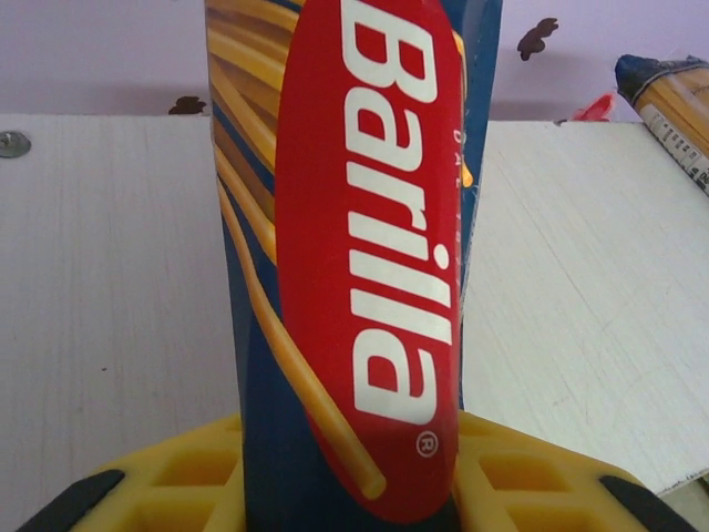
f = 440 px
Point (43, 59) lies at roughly 312 mm from the camera.
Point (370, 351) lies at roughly 61 mm from the camera.
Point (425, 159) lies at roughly 66 mm from the camera.
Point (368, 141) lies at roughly 64 mm from the camera.
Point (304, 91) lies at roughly 63 mm from the camera.
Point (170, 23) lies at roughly 315 mm from the camera.
